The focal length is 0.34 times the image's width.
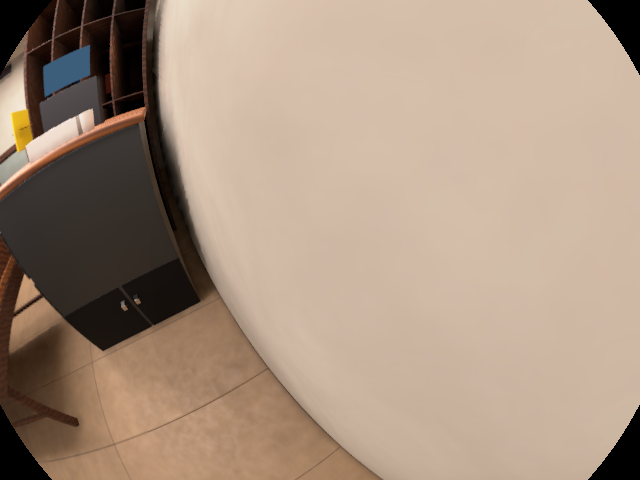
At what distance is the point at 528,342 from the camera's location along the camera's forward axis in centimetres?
6.6

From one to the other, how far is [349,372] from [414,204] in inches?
9.27

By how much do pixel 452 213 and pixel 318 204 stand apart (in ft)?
0.32

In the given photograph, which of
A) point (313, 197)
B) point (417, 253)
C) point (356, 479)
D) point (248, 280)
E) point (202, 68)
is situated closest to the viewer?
point (417, 253)

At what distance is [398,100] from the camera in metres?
0.08

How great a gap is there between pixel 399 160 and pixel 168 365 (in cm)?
148.8

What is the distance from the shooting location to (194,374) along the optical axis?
931 mm

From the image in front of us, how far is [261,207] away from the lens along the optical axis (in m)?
0.24

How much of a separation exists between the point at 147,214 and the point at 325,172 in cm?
103.8

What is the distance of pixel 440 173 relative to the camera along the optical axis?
0.08m

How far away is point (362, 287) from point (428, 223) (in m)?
0.08

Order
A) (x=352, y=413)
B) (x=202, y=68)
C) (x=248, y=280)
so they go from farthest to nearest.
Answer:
(x=248, y=280)
(x=352, y=413)
(x=202, y=68)

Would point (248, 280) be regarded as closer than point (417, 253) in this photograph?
No

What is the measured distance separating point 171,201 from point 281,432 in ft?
8.61

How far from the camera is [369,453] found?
414mm

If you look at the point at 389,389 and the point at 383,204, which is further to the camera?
the point at 389,389

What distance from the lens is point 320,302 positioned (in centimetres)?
22.0

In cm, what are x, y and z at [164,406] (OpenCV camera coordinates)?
(-86.7, 92.8, 72.7)

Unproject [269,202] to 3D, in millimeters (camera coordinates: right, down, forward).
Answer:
(-53, -39, 221)

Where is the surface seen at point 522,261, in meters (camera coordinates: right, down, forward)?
(0.088, 0.009, 0.065)

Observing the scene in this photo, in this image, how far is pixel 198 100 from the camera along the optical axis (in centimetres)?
30.6

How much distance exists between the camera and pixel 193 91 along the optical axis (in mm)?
318
